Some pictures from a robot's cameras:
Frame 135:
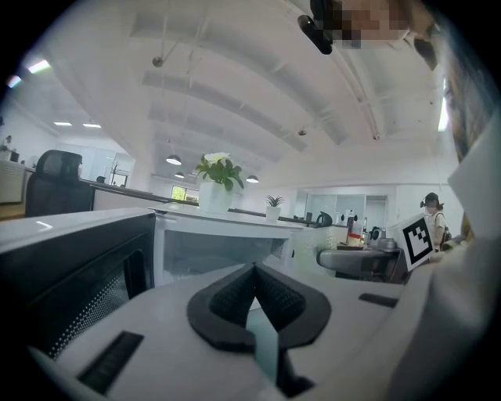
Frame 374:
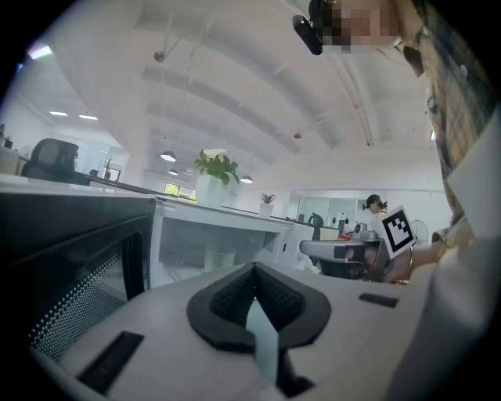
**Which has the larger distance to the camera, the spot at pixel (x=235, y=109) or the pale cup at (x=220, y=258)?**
spot at pixel (x=235, y=109)

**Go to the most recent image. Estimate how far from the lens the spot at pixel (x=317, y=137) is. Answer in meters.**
3.09

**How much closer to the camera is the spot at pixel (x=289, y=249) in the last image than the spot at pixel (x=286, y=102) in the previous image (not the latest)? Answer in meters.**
1.99

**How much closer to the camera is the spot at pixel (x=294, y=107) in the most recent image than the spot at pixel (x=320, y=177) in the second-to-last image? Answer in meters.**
1.29

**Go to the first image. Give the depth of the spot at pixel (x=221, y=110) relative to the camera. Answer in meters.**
2.82

